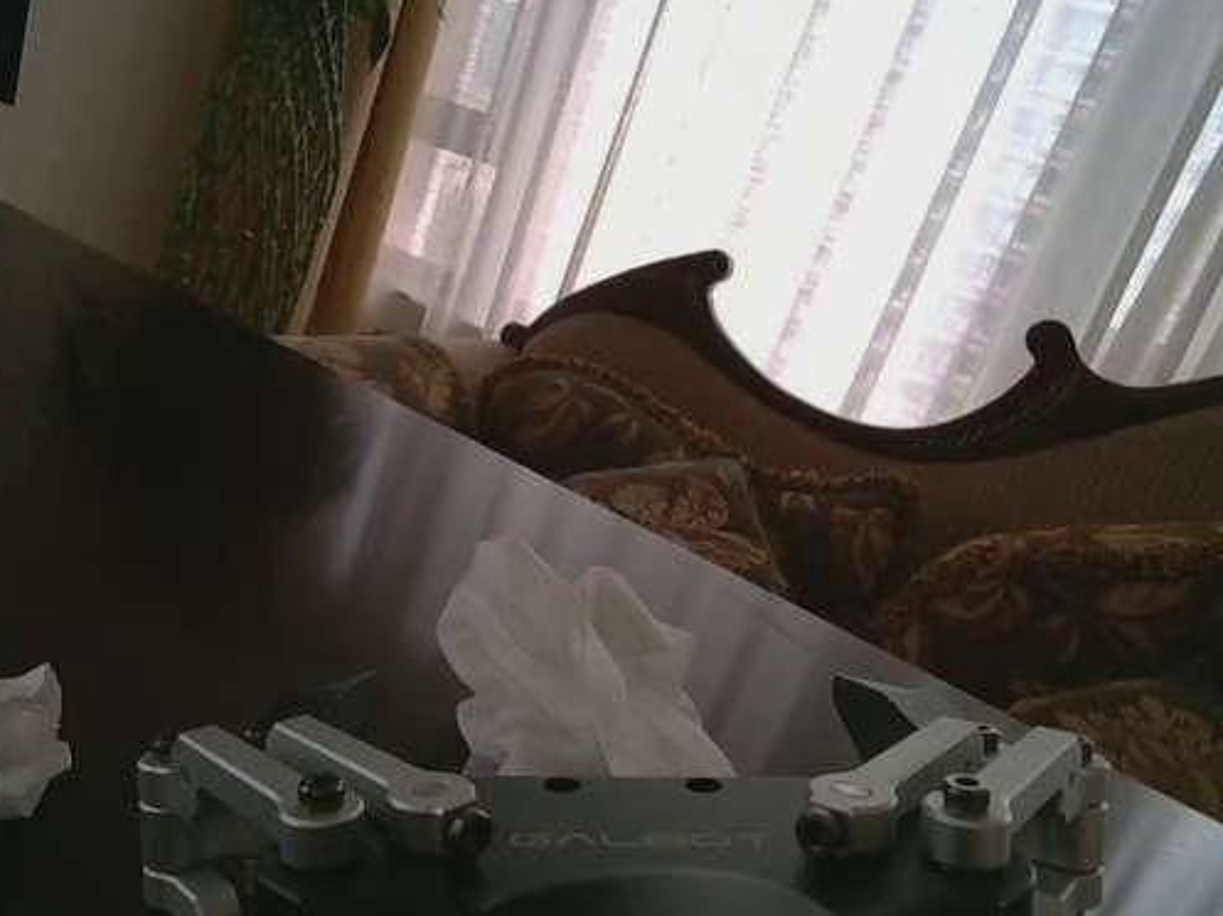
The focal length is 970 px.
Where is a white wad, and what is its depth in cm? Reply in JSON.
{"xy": [569, 663], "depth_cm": 23.1}
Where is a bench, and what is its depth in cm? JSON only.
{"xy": [158, 493], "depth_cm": 32.3}
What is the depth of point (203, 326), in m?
0.53
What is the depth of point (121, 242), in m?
2.66
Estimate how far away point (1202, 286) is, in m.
1.86
